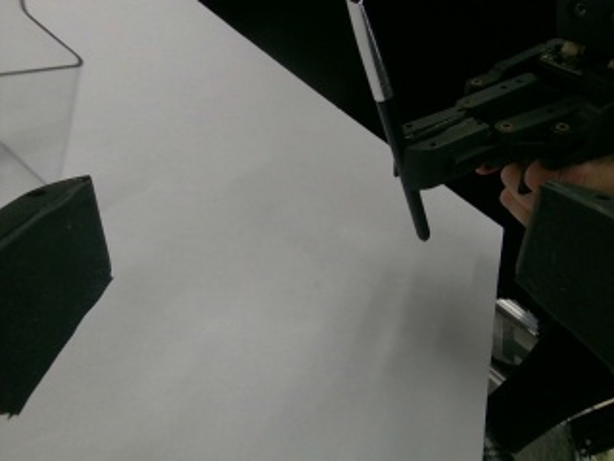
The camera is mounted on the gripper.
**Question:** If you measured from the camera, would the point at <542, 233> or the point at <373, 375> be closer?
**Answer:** the point at <542, 233>

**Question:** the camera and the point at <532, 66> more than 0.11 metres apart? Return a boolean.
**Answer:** true

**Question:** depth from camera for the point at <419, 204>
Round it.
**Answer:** around 0.21 metres

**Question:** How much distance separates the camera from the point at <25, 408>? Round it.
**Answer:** around 0.16 metres

